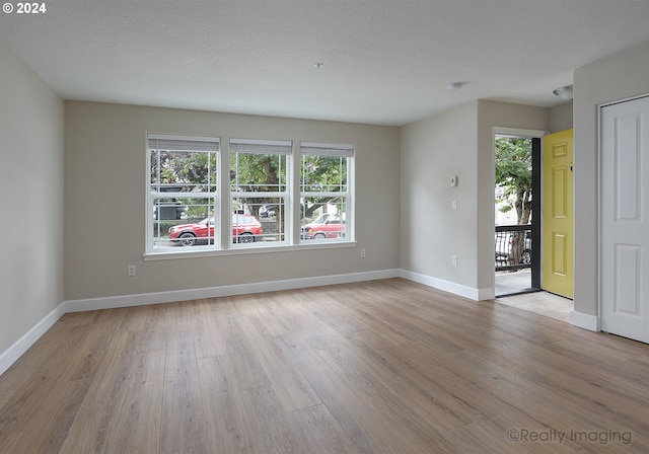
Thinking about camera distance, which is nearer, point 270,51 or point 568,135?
point 270,51

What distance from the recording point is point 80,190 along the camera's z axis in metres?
4.09

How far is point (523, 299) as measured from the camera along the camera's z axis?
4465 millimetres

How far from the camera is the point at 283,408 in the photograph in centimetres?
208

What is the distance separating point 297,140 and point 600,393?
4.21 meters

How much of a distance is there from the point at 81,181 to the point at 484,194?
472cm

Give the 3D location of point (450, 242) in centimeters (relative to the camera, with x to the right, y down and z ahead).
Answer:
(168, 21, 478)

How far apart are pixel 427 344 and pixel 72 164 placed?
4220mm

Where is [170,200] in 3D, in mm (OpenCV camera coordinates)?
(-1950, -341, 4547)

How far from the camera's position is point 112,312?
404 cm

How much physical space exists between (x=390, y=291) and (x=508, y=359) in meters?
2.24

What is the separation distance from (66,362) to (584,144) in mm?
4747

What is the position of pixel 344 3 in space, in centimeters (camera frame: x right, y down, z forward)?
(12, -136, 219)

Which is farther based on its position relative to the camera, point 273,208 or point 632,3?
point 273,208

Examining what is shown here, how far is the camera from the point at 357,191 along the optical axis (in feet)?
18.1

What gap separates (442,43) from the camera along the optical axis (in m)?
2.73

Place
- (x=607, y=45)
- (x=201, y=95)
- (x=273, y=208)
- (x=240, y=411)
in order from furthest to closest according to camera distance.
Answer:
(x=273, y=208) > (x=201, y=95) > (x=607, y=45) > (x=240, y=411)

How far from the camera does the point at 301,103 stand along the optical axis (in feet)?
14.2

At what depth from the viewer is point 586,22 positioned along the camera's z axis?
2.44 metres

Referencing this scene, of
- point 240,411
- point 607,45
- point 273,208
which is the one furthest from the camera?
point 273,208

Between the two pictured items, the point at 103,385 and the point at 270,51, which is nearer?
the point at 103,385

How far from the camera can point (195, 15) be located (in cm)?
232

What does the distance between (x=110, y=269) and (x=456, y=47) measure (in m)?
4.29
